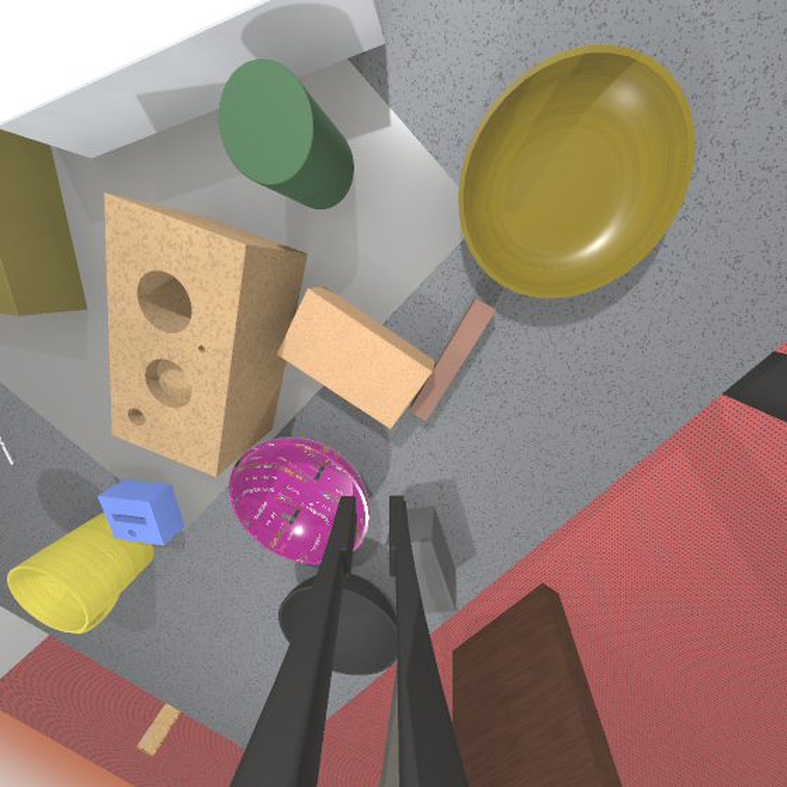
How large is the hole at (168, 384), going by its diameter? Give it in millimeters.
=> 34 mm
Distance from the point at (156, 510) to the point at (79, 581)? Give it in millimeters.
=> 94 mm
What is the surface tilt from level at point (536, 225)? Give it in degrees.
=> 0°
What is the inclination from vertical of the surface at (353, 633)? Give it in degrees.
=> 48°
